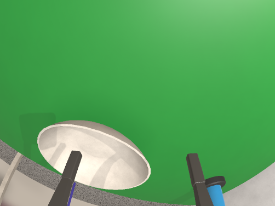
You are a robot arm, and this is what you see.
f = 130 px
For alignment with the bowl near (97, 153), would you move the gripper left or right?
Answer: Left.
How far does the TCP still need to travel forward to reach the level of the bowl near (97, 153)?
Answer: 71 mm.
